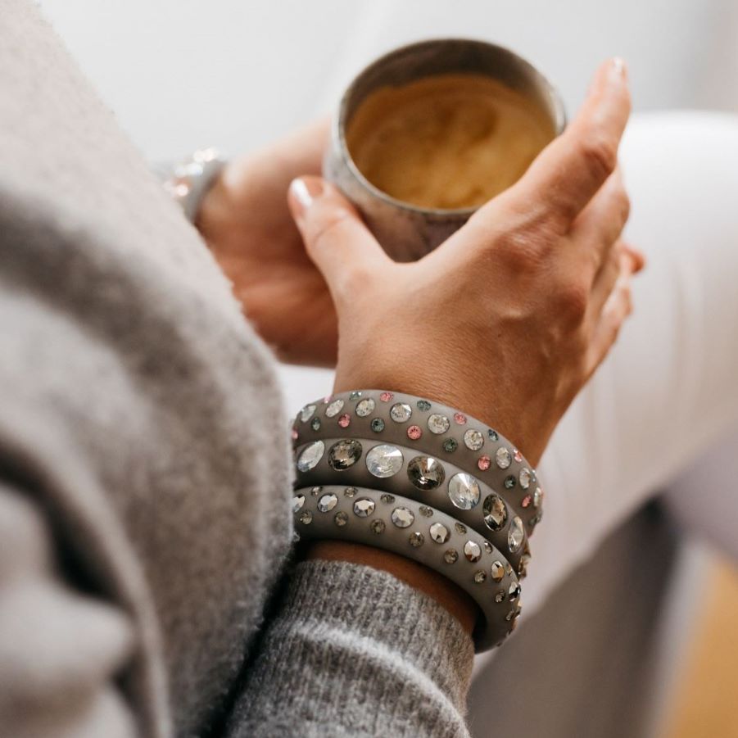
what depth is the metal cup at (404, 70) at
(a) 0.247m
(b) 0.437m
(b) 0.437m
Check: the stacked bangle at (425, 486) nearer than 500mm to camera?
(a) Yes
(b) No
(a) Yes
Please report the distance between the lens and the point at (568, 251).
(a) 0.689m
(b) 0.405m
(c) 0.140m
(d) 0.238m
(b) 0.405m
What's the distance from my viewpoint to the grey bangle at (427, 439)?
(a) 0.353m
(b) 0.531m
(a) 0.353m
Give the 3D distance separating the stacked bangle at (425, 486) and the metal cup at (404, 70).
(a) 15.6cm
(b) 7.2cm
(a) 15.6cm
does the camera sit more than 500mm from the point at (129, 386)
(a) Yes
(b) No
(b) No
